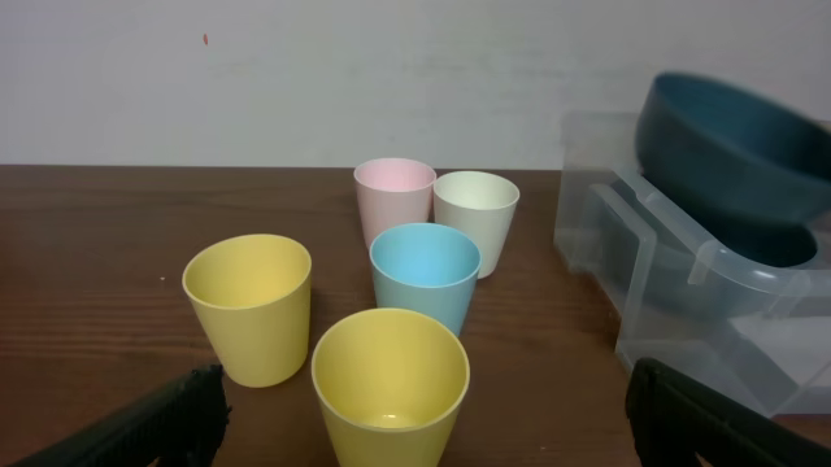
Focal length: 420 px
Is the yellow cup seen at (247,279) beyond where the jaws end up after a 44 cm advance along their pointing direction?
A) Yes
B) No
-> B
Is the blue cup seen at (425,257) beyond where the jaws end up after a 51 cm advance along their pointing direction?
A) No
B) Yes
-> A
how far sideways is the blue cup seen at (425,257) from the tool tip
Use centimetres.
-> 0.5 cm right.
